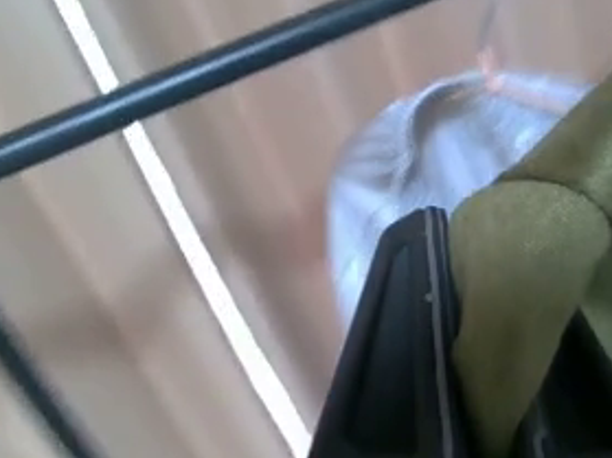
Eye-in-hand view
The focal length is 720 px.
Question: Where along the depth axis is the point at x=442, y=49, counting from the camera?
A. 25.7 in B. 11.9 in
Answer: A

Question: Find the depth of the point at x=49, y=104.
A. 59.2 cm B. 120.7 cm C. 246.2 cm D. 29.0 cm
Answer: A

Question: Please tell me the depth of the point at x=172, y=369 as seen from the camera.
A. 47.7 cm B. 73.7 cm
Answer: B

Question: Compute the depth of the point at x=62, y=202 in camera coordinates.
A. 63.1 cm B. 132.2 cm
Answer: A

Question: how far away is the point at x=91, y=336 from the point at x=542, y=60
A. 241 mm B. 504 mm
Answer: B

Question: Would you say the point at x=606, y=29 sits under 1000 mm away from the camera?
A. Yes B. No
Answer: A

